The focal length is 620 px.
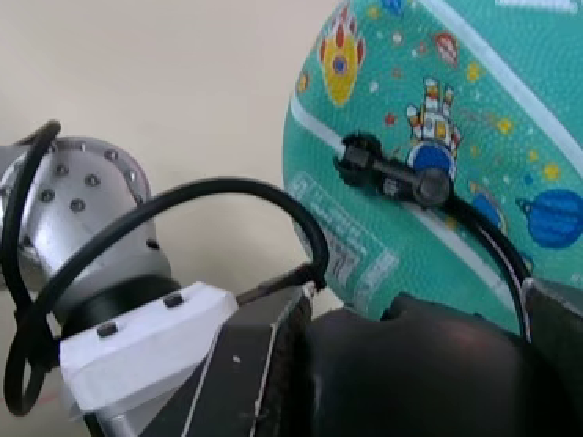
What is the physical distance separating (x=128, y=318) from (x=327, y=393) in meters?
0.126

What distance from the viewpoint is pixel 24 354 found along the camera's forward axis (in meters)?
0.219

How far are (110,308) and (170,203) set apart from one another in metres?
0.046

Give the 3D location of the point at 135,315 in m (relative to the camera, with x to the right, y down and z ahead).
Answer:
(-0.046, 0.029, 0.188)

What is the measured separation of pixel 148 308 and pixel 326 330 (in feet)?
0.381

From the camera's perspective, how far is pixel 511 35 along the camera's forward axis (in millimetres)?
195

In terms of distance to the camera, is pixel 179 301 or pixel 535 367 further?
pixel 179 301

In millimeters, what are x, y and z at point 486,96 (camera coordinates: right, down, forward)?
(63, -40, 194)

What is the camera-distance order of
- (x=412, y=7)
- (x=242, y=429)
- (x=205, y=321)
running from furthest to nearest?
(x=412, y=7) → (x=205, y=321) → (x=242, y=429)

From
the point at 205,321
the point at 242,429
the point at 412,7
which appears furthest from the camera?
the point at 412,7

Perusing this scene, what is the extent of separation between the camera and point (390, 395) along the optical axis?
0.071 m

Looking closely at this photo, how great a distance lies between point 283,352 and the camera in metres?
0.076

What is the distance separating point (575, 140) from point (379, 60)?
0.243 feet

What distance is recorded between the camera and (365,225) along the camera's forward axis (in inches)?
9.20

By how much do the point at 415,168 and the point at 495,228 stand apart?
0.035 m

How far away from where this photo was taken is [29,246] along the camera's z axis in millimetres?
242

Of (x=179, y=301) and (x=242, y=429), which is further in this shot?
(x=179, y=301)

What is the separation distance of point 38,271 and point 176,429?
201 millimetres

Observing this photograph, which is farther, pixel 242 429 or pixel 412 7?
pixel 412 7

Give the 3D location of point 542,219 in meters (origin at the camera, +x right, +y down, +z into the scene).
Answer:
(0.084, 0.000, 0.196)

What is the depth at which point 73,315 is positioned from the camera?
226 mm

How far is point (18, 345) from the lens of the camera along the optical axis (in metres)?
0.216

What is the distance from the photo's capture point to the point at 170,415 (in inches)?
2.57
